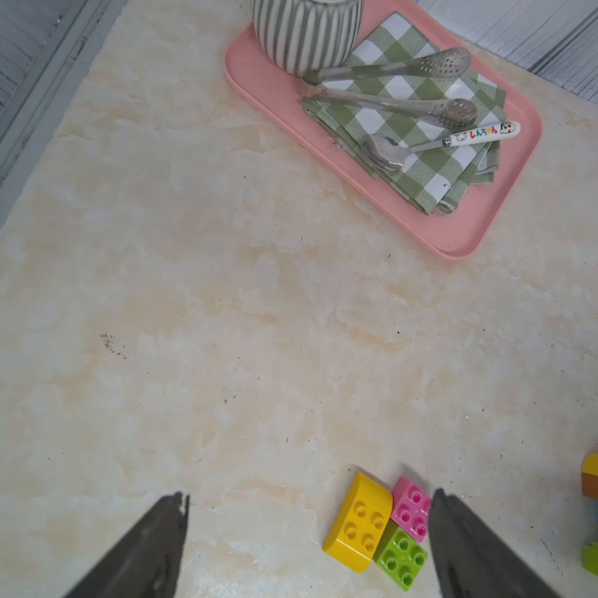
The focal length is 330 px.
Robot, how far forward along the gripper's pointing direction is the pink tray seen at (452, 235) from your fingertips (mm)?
269 mm.
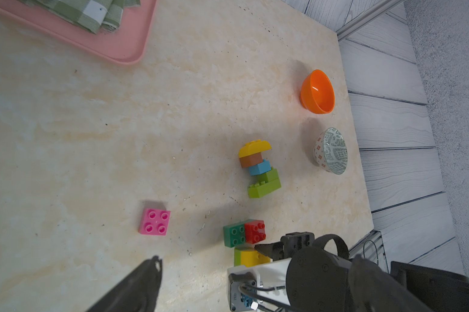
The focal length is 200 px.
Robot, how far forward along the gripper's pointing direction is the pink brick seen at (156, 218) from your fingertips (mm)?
144 mm.
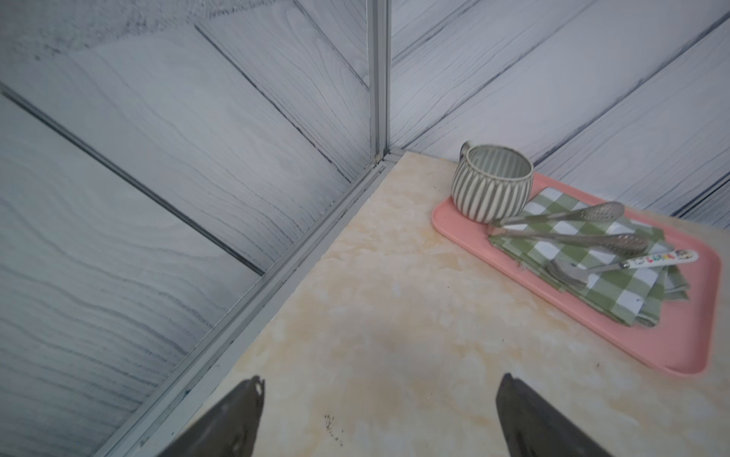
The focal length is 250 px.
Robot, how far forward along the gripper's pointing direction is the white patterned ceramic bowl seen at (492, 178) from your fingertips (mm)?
246 mm.
